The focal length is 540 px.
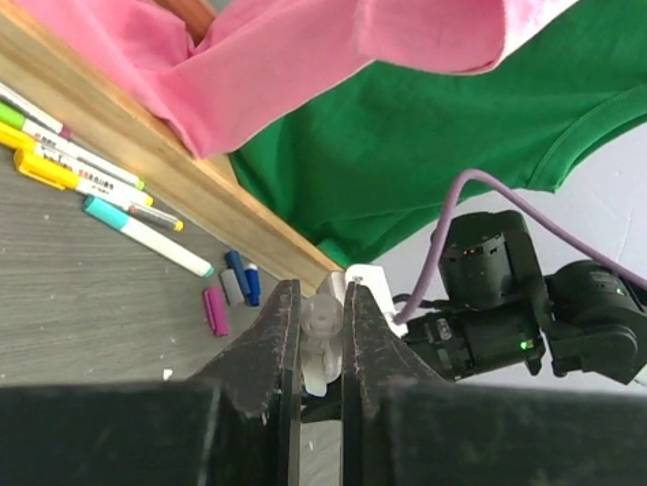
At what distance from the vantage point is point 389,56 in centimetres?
25.6

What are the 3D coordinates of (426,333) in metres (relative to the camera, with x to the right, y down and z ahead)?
(0.078, 0.069, 0.408)

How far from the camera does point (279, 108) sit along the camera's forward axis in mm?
350

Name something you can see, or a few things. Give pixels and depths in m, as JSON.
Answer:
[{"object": "small translucent pen cap", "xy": [322, 343], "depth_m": 0.126}]

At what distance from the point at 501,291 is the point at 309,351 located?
0.927ft

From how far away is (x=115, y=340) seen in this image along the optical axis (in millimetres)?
344

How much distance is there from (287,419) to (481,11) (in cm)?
20.3

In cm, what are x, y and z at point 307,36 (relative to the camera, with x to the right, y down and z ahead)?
(-0.9, -12.1, 30.9)

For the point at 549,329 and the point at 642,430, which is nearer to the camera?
the point at 642,430

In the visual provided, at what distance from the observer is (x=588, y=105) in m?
0.435

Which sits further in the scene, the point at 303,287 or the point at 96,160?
the point at 303,287

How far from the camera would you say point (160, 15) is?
49.0cm

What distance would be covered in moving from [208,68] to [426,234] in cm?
55.4

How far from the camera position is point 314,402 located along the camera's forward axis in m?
0.461

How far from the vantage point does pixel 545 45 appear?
17.81 inches

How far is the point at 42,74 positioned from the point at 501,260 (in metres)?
0.325

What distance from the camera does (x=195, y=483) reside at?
0.125 ft

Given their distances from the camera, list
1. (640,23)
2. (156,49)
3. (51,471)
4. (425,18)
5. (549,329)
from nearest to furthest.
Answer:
(51,471) → (425,18) → (549,329) → (640,23) → (156,49)
